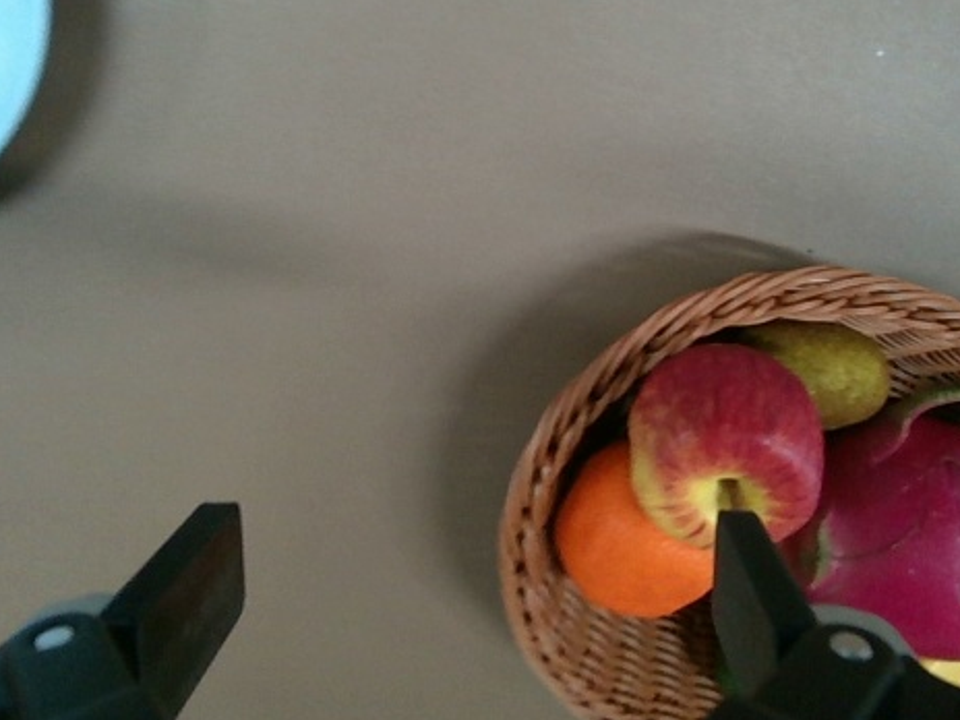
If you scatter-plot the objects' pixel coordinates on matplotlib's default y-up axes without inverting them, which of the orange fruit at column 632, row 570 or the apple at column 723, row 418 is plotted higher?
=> the orange fruit
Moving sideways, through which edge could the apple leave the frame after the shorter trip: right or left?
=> right
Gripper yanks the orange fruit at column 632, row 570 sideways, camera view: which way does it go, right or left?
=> left
